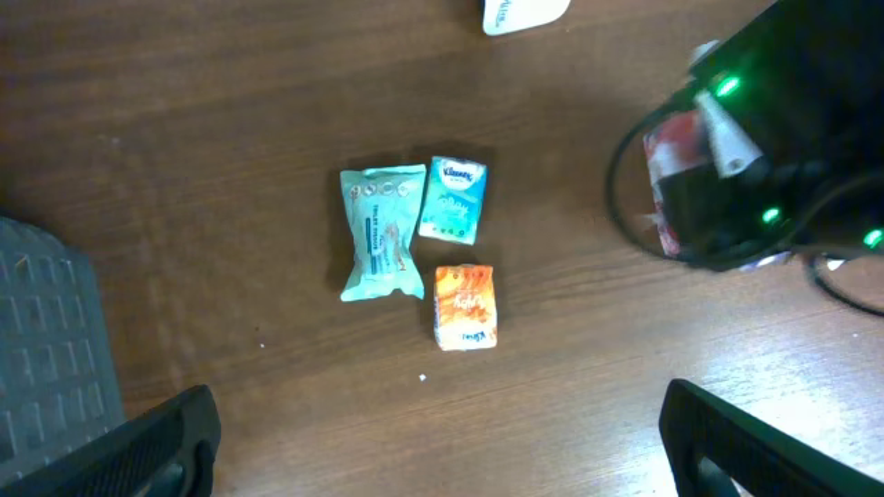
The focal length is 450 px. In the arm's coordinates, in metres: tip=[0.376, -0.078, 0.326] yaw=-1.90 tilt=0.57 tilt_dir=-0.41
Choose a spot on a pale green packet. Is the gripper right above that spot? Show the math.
Pale green packet: at (381, 191)
Where the gripper would land: (422, 323)
Offset right in the image ≈ -0.039 m
Offset up in the image ≈ 0.118 m
Image right, in the arm's axes = (cos(yaw), sin(yaw)) = (cos(-1.90), sin(-1.90)) = (-0.323, -0.946)
Image up, in the arm's axes = (-sin(yaw), cos(yaw)) = (0.946, -0.323)
Move = offset right × image right + offset up × image up = -0.039 × (-0.323, -0.946) + 0.118 × (0.946, -0.323) = (0.124, -0.001) m
New position = tip + move = (0.376, -0.078) + (0.124, -0.001) = (0.500, -0.079) m
Distance to move = √(0.124² + (-0.001)²) = 0.124 m
Lined up (within 0.02 m)? 0.124 ≥ 0.02, so no
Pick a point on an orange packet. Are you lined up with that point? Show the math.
Orange packet: at (464, 287)
Where the gripper would land: (422, 323)
Offset right in the image ≈ 0.037 m
Offset up in the image ≈ 0.035 m
Image right, in the arm's axes = (cos(yaw), sin(yaw)) = (cos(-1.90), sin(-1.90)) = (-0.323, -0.946)
Image up, in the arm's axes = (-sin(yaw), cos(yaw)) = (0.946, -0.323)
Move = offset right × image right + offset up × image up = 0.037 × (-0.323, -0.946) + 0.035 × (0.946, -0.323) = (0.021, -0.046) m
New position = tip + move = (0.376, -0.078) + (0.021, -0.046) = (0.397, -0.124) m
Distance to move = √(0.021² + (-0.046)²) = 0.051 m
Lined up (within 0.02 m)? 0.051 ≥ 0.02, so no
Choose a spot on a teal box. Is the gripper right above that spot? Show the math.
Teal box: at (459, 177)
Where the gripper would land: (422, 323)
Offset right in the image ≈ 0.031 m
Offset up in the image ≈ 0.135 m
Image right, in the arm's axes = (cos(yaw), sin(yaw)) = (cos(-1.90), sin(-1.90)) = (-0.323, -0.946)
Image up, in the arm's axes = (-sin(yaw), cos(yaw)) = (0.946, -0.323)
Move = offset right × image right + offset up × image up = 0.031 × (-0.323, -0.946) + 0.135 × (0.946, -0.323) = (0.118, -0.073) m
New position = tip + move = (0.376, -0.078) + (0.118, -0.073) = (0.494, -0.151) m
Distance to move = √(0.118² + (-0.073)²) = 0.139 m
Lined up (within 0.02 m)? 0.139 ≥ 0.02, so no
